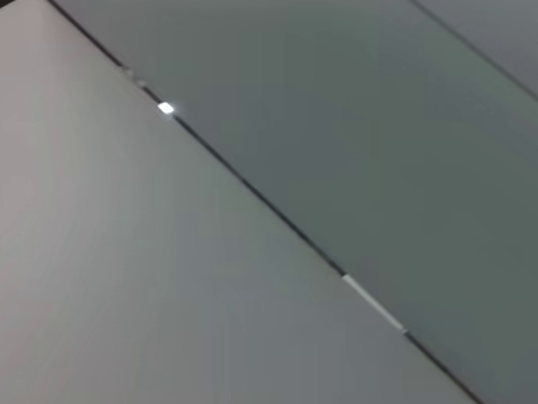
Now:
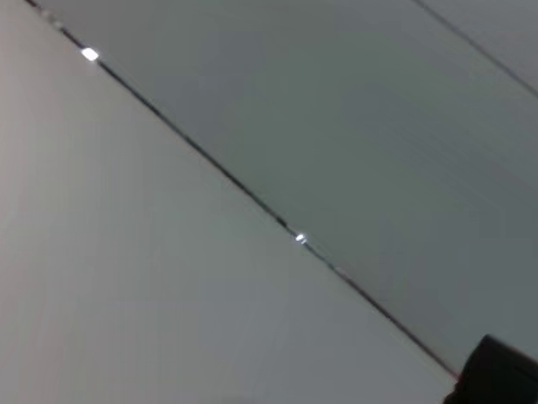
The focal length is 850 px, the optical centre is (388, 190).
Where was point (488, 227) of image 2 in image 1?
out of view
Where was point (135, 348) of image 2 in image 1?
[199, 391]
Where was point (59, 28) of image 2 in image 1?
[142, 86]
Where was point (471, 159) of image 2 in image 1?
[531, 215]
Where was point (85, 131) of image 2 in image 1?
[160, 182]
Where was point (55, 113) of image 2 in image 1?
[134, 164]
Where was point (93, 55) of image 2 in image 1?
[169, 109]
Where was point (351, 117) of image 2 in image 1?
[414, 172]
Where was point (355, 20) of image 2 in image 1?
[422, 80]
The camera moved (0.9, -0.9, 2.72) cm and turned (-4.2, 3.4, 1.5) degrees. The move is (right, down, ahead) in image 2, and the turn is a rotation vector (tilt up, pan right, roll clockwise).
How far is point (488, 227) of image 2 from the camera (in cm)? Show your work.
Same point in image 1: out of view, so can't triangulate
Depth by eye ≈ 71.8 cm
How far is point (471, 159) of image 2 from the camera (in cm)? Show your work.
Same point in image 1: (531, 215)
Lens distortion: small
With the camera's turn undone = (531, 215) rotated by (4.2, -3.4, -1.5) degrees = (479, 150)
Shift in y = 150 − 159 = -9 px, too small to triangulate
Depth by eye ≈ 68.3 cm
